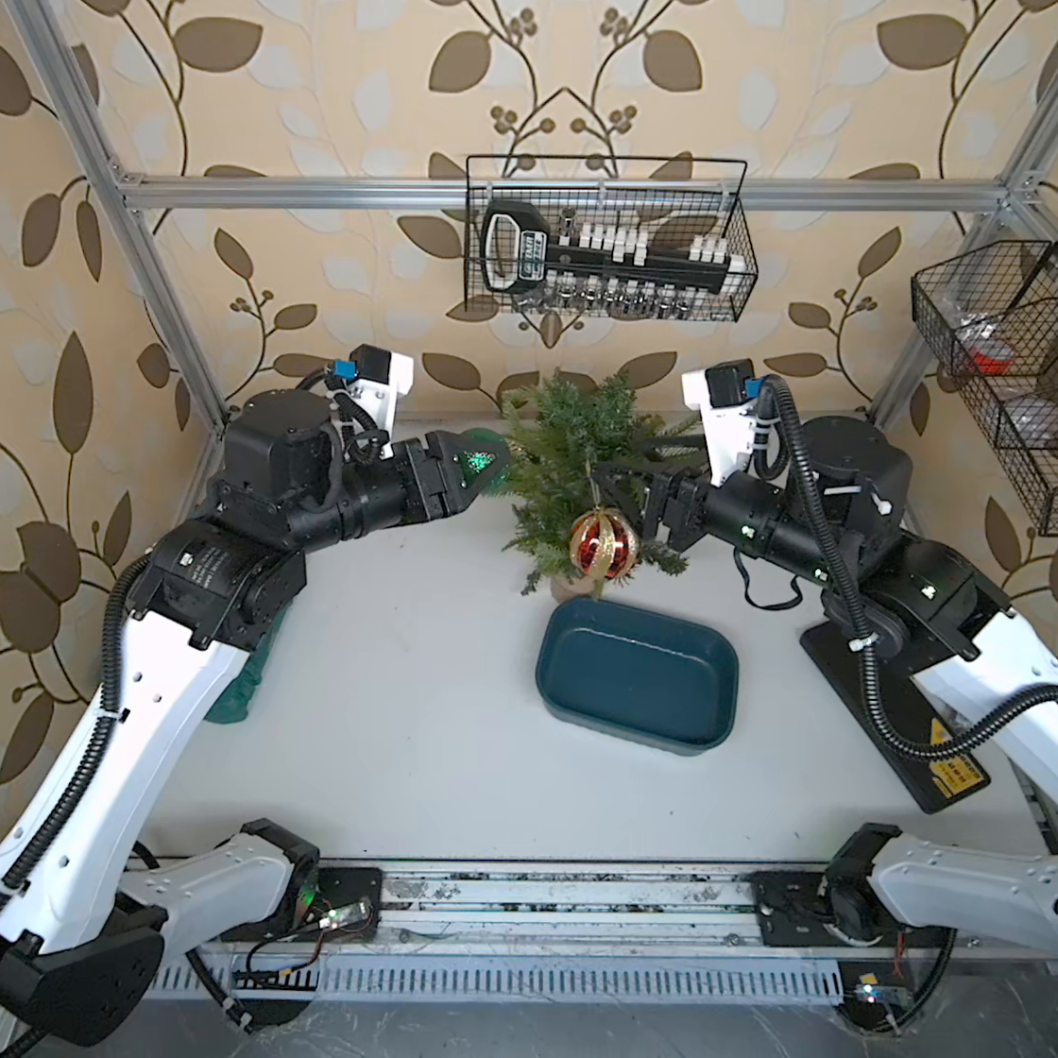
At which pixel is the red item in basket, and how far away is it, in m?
(986, 366), 0.836 m
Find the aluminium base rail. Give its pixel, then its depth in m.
(499, 907), 0.766 m
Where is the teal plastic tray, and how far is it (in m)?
(638, 674), 0.928 m
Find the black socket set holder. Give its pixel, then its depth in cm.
(612, 266), 85.2 cm
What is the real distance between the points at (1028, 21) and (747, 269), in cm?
40.7
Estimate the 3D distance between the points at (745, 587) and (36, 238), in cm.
86.4
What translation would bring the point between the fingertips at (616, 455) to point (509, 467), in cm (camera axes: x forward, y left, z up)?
-3.5, 9.6, -1.1
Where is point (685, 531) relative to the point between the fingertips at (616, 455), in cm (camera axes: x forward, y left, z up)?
-8.0, -4.1, -6.2
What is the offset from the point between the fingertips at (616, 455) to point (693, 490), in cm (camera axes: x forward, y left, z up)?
-10.1, -4.2, -3.1
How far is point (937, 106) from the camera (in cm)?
86.4
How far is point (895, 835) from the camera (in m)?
0.666
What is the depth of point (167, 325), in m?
1.104
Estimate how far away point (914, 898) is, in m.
0.602
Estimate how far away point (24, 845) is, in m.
0.383
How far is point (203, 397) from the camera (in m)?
1.214
